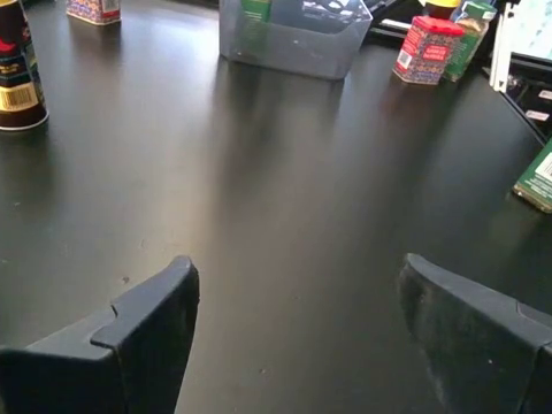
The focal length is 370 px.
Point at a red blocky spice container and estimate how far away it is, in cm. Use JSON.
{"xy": [435, 33], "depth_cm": 59.3}
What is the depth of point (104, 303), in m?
0.245
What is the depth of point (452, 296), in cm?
8.0
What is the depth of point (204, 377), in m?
0.221
